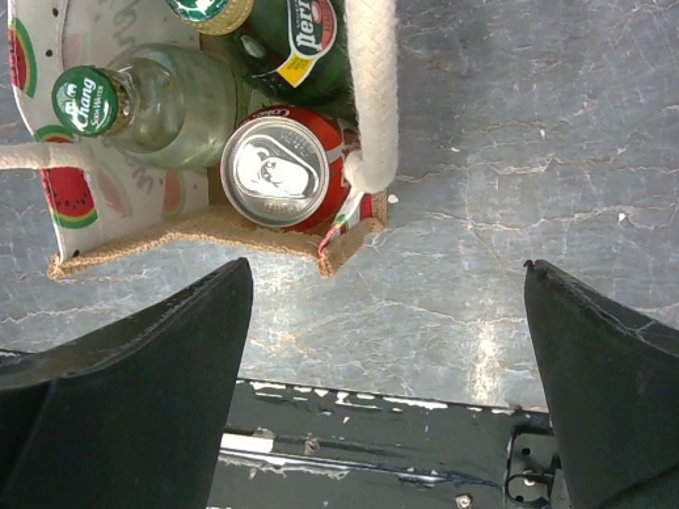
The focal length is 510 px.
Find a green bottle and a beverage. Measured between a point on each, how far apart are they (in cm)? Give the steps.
Green bottle: pixel (278, 25), depth ≈ 21.0 cm
Beverage: pixel (167, 104), depth ≈ 22.7 cm
Gap in the image plane ≈ 6.1 cm
Depth gap = 22.7 − 21.0 = 1.7 cm
Total distance = √(gap in the image plane² + depth gap²) = √(6.1² + 1.7²) = 6.3 cm
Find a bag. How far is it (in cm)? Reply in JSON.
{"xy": [76, 12], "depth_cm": 24.2}
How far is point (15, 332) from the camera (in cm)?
40.6
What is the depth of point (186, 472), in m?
0.105
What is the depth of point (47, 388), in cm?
6.5
